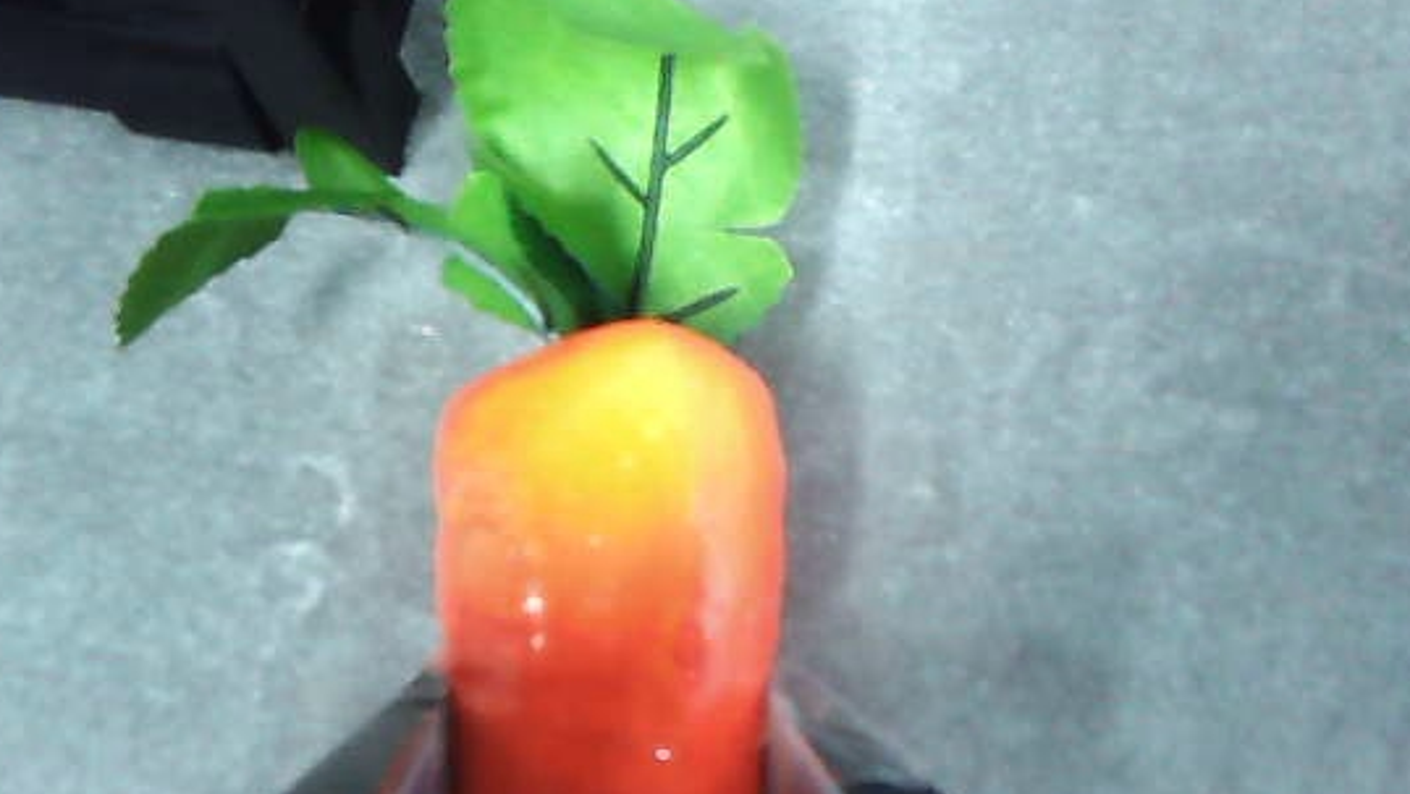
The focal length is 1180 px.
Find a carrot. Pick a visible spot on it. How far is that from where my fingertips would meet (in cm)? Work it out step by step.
Where the fingertips would meet: pixel (609, 695), depth ≈ 13.4 cm
Carrot: pixel (609, 465), depth ≈ 11.4 cm
Forward = object depth - fingertip depth = 11.4 - 13.4 = -2.0 cm
Right of the fingertips ≈ 0.0 cm
Down from the fingertips ≈ -2.6 cm
Distance = sqrt(forward^2 + right^2 + down^2) = sqrt((-2.0)^2 + 0.0^2 + (-2.6)^2) = 3.3 cm
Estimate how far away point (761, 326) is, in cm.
15.8
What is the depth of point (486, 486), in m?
0.118
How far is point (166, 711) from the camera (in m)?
0.157
